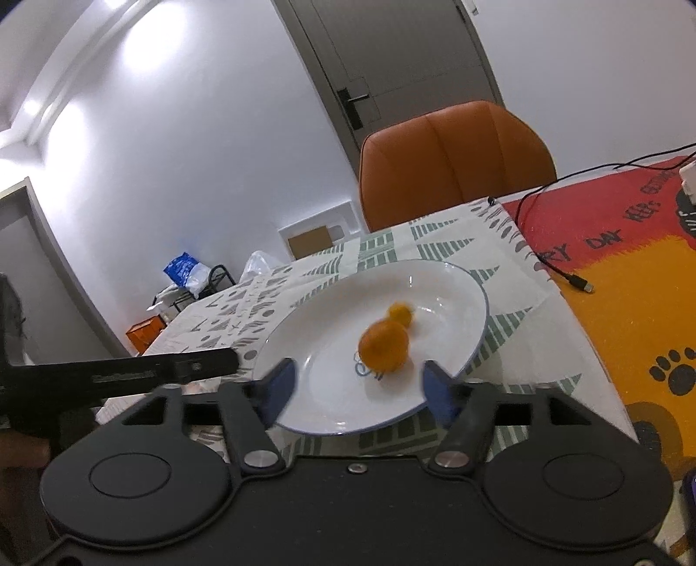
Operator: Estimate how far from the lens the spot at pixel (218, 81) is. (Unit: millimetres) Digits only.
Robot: 1406
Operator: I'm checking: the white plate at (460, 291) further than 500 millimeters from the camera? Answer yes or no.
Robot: No
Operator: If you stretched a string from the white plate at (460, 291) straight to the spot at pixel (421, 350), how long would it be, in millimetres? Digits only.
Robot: 58
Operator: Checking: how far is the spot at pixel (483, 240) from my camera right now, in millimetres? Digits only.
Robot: 371
